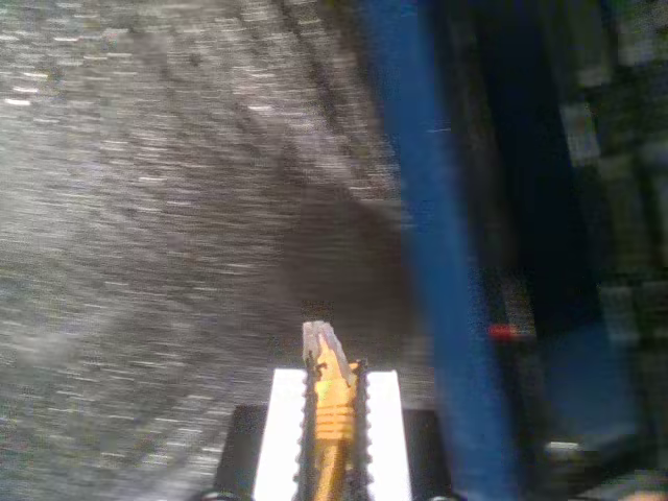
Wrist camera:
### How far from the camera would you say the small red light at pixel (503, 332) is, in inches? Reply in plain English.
From where the picture was taken, the small red light at pixel (503, 332) is about 17.9 inches away.

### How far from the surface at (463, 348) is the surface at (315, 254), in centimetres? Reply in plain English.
The distance from the surface at (315, 254) to the surface at (463, 348) is 12.5 centimetres.

